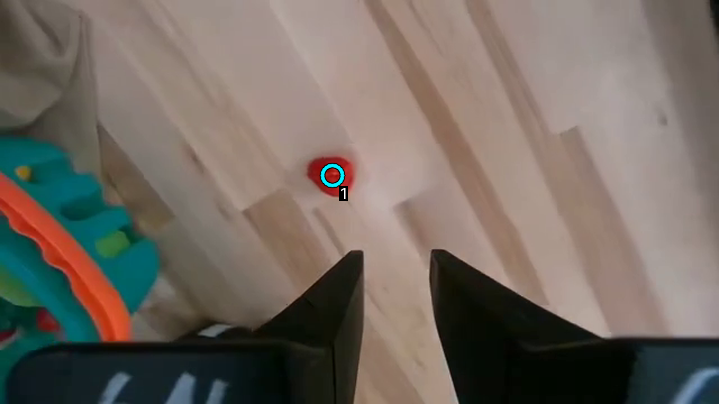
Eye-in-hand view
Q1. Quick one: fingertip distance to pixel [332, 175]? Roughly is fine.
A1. 11 cm

